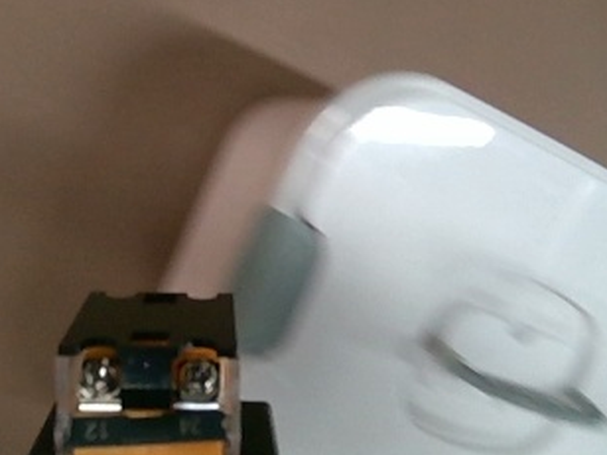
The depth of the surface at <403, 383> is 40.0 cm.
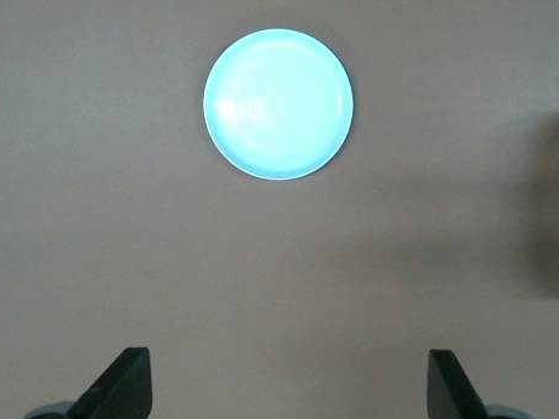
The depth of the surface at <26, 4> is 59.9 cm.
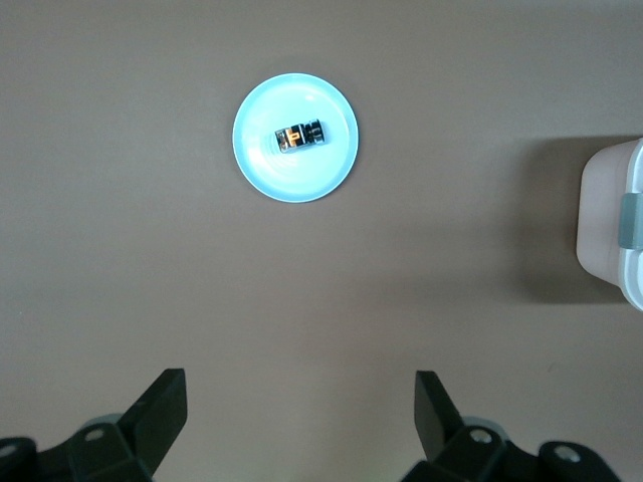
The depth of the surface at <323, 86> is 56.3 cm.
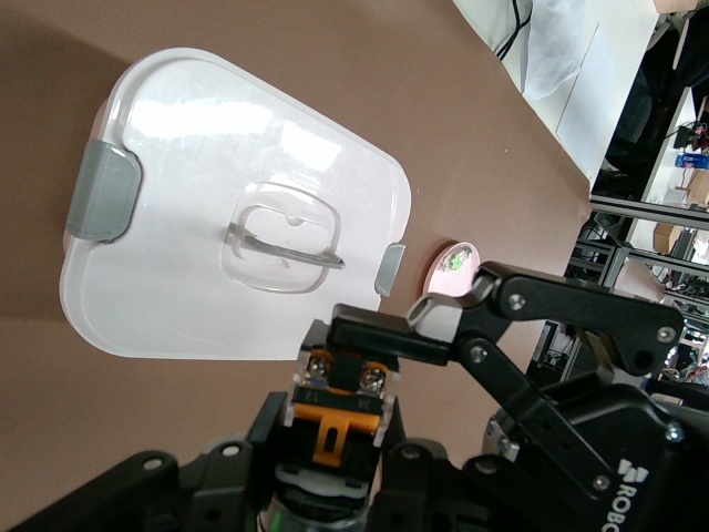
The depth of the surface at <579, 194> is 128.6 cm.
